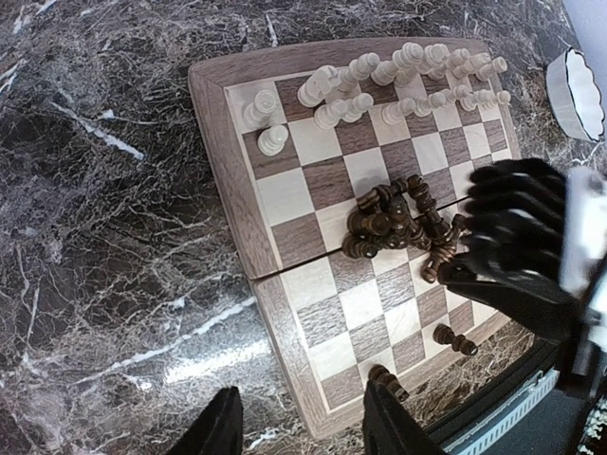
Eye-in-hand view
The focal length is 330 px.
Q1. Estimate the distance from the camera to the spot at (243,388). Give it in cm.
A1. 22.6 cm

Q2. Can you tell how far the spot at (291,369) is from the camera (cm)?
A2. 21.0 cm

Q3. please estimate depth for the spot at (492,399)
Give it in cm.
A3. 32.0 cm

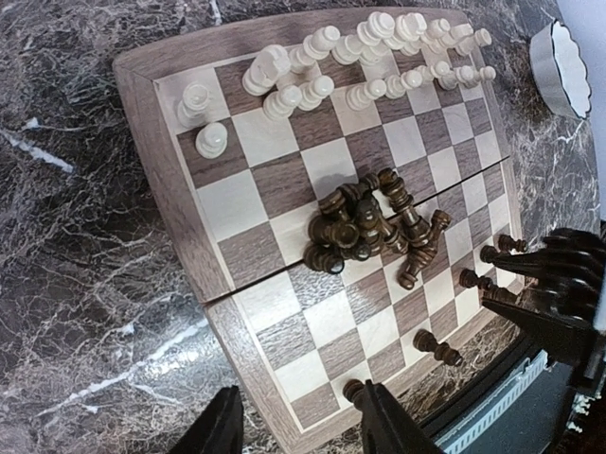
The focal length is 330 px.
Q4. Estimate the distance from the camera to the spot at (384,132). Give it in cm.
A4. 19.9 cm

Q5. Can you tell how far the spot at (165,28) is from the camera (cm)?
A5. 16.6 cm

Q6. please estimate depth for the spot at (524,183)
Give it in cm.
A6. 30.8 cm

